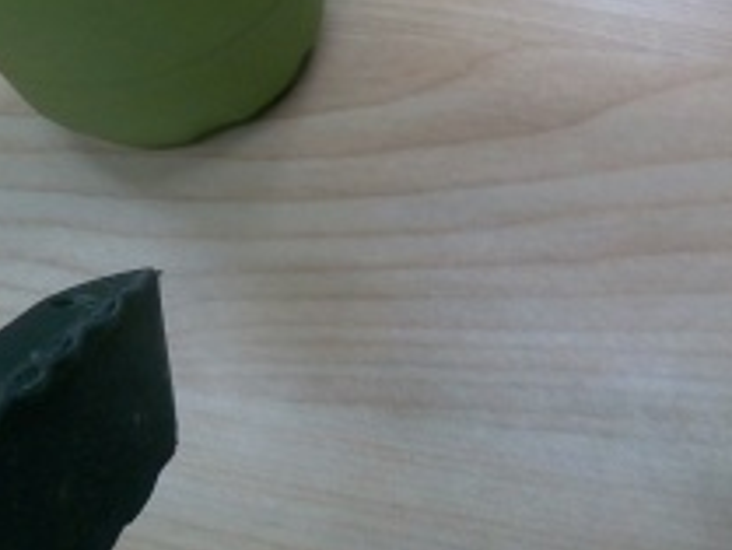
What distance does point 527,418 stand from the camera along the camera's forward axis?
12.9cm

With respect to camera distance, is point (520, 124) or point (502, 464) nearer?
point (502, 464)

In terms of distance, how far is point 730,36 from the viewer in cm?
15.7

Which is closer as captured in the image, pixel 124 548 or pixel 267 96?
pixel 124 548

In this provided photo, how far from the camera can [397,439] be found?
0.432 feet

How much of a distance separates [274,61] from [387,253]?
4.7 cm

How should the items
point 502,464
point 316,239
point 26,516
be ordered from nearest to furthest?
1. point 26,516
2. point 502,464
3. point 316,239

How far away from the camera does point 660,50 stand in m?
0.158

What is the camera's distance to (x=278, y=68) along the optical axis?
0.523 feet

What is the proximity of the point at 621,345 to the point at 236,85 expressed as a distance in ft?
0.297

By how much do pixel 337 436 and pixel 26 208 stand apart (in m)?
0.085

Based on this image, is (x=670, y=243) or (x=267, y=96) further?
(x=267, y=96)

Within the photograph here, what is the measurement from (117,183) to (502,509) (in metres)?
0.104

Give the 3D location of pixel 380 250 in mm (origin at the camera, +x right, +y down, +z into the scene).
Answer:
(3, -5, 149)

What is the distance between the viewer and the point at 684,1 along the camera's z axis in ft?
0.536

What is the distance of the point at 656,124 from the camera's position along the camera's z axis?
5.91 inches

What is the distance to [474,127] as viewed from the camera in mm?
158

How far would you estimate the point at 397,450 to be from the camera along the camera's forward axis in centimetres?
13.1

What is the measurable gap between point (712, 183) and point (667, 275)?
2.3 cm

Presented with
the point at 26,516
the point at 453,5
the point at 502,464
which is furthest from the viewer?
the point at 453,5

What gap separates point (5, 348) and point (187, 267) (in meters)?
0.081

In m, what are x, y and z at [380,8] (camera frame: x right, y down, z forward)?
(0.004, -0.063, 0.178)

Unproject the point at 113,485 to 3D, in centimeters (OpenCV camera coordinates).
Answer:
(-2.4, 2.1, 8.0)
